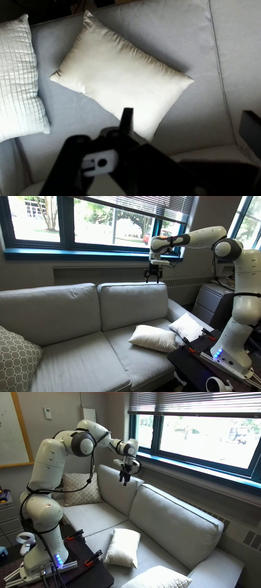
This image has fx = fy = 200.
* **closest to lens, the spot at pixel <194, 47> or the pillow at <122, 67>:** The pillow at <122, 67>.
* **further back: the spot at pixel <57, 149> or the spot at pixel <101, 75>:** The spot at pixel <57, 149>.
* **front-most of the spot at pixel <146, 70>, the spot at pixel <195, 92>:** The spot at pixel <146, 70>.
